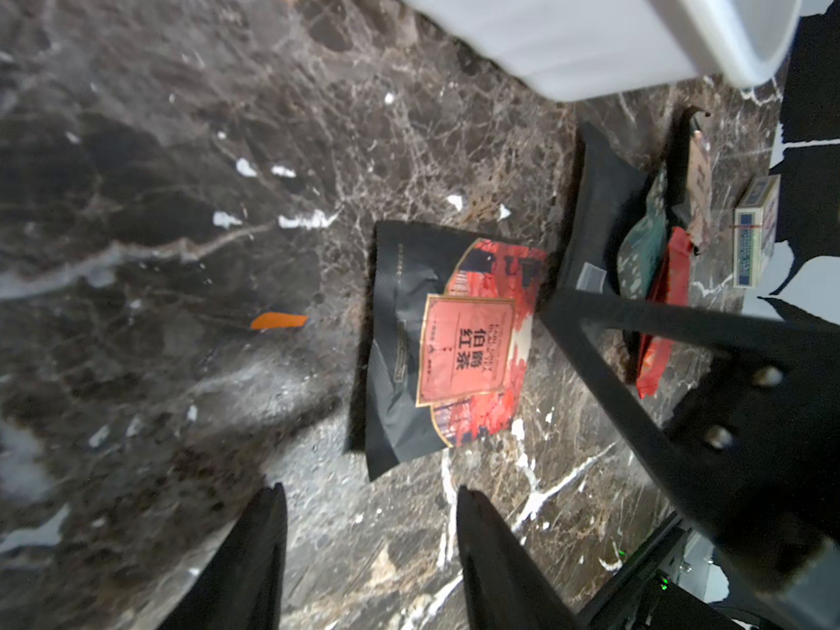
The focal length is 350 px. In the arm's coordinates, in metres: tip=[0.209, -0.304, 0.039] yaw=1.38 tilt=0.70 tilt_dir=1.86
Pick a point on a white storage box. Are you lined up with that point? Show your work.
White storage box: pixel (583, 49)
Spot straight below the gripper: (336, 462)
Offset right in the picture ≈ 0.062 m
Offset up in the picture ≈ 0.117 m
Picture right, in the arm's axes = (cos(yaw), sin(yaw)) = (cos(1.38), sin(1.38)) = (0.190, 0.982)
Picture up, in the arm's axes = (-sin(yaw), cos(yaw)) = (-0.982, 0.190)
Move = offset right · picture right + offset up · picture up = 0.062 · (0.190, 0.982) + 0.117 · (-0.982, 0.190) = (-0.103, 0.083) m
Target = tip + move = (0.209, -0.304) + (-0.103, 0.083) = (0.106, -0.221) m
Distance to move = √((-0.103)² + 0.083²) = 0.132 m
Lined up (within 0.02 m)? 0.132 ≥ 0.02, so no
